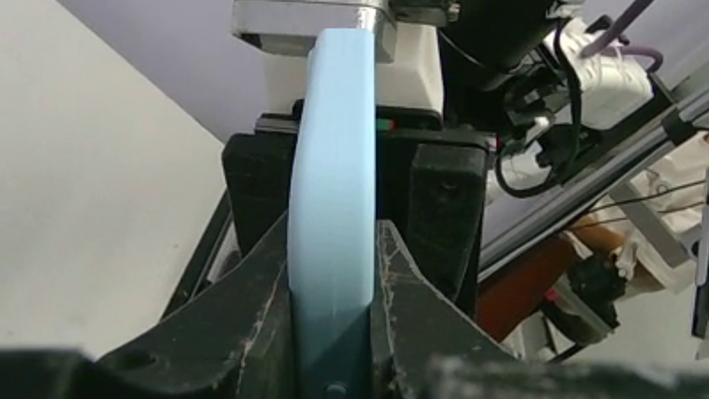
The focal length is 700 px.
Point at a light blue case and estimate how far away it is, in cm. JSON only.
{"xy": [330, 240], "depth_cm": 10.0}
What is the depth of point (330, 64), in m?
0.124
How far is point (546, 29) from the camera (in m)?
0.271
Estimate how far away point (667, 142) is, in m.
0.778
